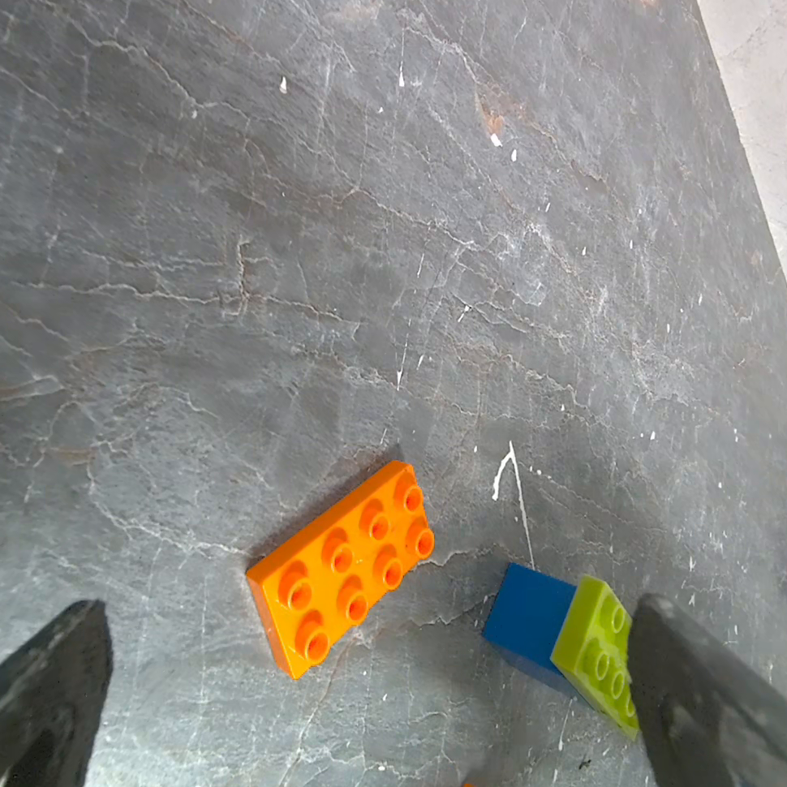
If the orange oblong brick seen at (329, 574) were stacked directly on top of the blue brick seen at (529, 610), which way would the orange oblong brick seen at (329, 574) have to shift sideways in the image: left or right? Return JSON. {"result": "right"}
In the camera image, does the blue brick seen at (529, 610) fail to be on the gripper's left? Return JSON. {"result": "yes"}
